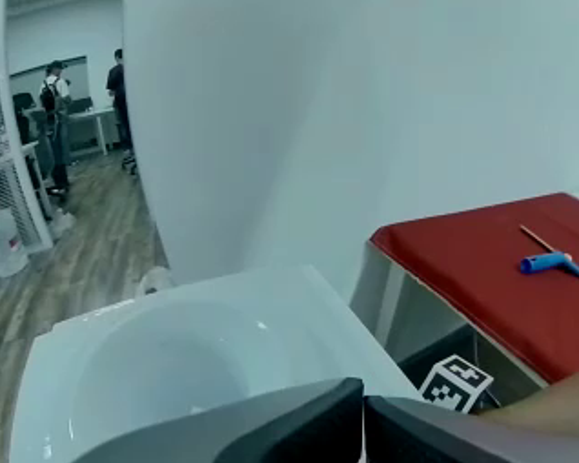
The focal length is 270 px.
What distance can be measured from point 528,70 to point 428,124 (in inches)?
15.99

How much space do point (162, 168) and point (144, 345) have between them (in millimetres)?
252

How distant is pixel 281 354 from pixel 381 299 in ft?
1.83

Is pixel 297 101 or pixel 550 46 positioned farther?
pixel 550 46

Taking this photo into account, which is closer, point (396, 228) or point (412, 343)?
point (396, 228)

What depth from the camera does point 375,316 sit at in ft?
2.34

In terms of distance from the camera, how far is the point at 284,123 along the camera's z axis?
404mm

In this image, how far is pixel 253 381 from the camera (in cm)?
17.0

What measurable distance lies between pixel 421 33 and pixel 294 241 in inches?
17.18

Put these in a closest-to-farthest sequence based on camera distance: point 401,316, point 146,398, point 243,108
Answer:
point 146,398 → point 243,108 → point 401,316

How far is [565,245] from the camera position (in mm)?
493

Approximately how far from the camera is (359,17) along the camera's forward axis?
1.174 feet

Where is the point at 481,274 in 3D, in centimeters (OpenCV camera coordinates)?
(34.8, 7.4, 42.1)

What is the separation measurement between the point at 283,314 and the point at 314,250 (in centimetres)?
30.7

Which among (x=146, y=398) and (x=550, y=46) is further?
(x=550, y=46)

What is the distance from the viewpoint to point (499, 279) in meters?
0.40

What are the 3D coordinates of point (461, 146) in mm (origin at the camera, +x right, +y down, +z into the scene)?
(385, -209, 549)

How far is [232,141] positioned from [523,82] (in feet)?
2.42

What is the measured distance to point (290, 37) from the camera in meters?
0.35

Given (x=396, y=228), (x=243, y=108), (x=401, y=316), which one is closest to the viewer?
(x=243, y=108)

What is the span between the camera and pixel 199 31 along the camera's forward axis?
311 mm

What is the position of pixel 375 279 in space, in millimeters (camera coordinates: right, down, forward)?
(208, 117, 641)

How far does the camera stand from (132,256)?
1.88 m
